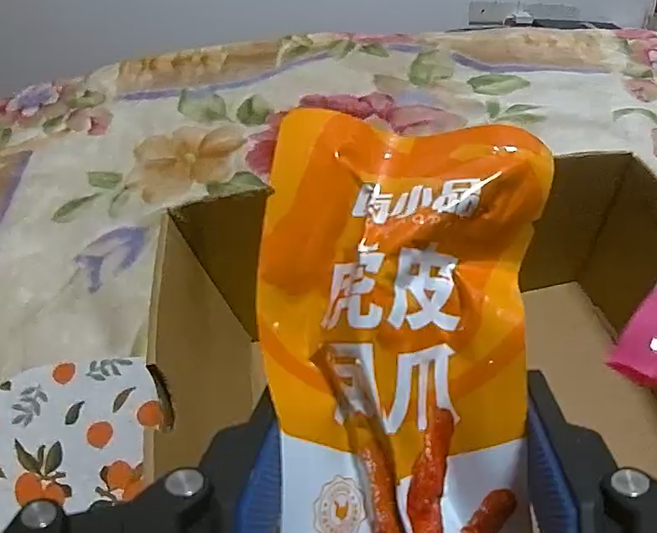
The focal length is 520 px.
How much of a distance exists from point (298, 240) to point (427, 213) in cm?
2.9

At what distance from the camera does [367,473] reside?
10.2cm

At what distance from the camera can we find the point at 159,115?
2.260 feet

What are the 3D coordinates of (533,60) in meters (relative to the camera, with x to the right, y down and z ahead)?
(0.327, -0.340, 0.750)

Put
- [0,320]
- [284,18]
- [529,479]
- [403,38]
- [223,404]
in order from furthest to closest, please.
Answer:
[284,18] → [403,38] → [0,320] → [223,404] → [529,479]

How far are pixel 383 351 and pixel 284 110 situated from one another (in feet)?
2.030

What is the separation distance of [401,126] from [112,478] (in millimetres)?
523

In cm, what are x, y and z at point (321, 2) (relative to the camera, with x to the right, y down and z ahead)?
(-4.5, -82.6, 147.3)

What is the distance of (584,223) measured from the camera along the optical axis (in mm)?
343

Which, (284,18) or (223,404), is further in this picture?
(284,18)

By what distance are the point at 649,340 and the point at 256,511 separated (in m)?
0.116

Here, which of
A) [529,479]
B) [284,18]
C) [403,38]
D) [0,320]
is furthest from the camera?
[284,18]

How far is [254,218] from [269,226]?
0.608 feet

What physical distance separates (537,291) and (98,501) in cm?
35.6

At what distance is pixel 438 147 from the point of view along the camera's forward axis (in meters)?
0.119

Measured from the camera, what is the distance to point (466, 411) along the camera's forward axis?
10.4 cm

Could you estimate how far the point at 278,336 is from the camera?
11.1 centimetres

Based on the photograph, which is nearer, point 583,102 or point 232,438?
point 232,438

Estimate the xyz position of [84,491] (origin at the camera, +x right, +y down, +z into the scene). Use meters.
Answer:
(-0.166, 0.146, 0.289)

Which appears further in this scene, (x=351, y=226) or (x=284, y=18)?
(x=284, y=18)

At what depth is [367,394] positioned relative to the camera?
106mm

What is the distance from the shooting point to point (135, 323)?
421 millimetres

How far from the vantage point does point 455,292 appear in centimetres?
11.2
